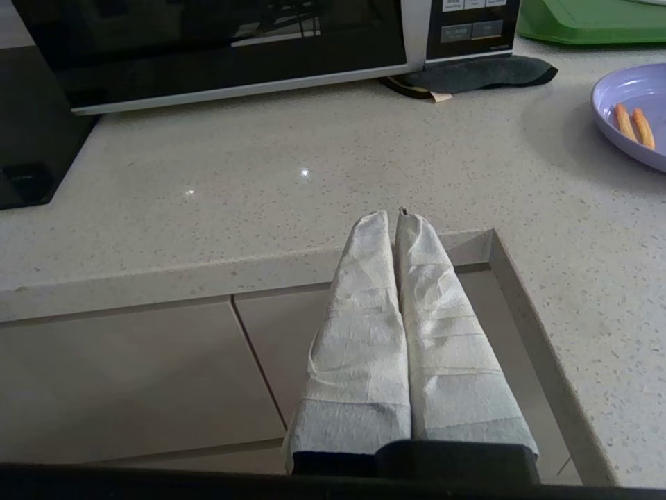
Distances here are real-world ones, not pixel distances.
Distance (the point at x=510, y=89, the point at x=545, y=230): 9.0 inches.
deeper object, the point at x=545, y=230 vs the point at x=510, y=89: The point at x=510, y=89.
deeper object, the point at x=254, y=420 vs the point at x=603, y=125: The point at x=254, y=420.
est. distance the point at x=2, y=80 to the point at x=254, y=420: 23.1 inches.
camera proximity the point at x=2, y=80 vs the point at x=486, y=225: The point at x=486, y=225.
measured distance the point at x=486, y=225 to the point at x=96, y=230: 12.9 inches.
lens-to-point at x=96, y=230 distance: 15.5 inches.
